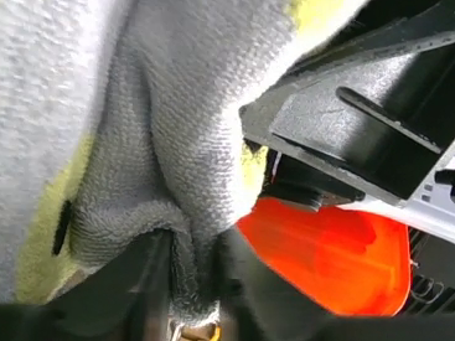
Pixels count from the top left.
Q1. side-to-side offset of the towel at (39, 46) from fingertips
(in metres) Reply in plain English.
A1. The lateral offset of the towel at (39, 46) from the gripper fingertips is 0.026 metres left.

